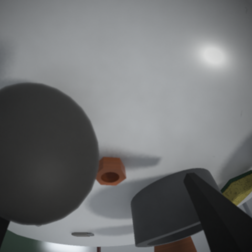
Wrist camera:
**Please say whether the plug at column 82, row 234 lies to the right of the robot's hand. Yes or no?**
No

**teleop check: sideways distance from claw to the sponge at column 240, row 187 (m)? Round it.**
Right 0.18 m

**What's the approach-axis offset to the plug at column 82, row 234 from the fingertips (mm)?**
Approx. 48 mm

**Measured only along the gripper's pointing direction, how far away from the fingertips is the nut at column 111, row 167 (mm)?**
Approx. 8 mm

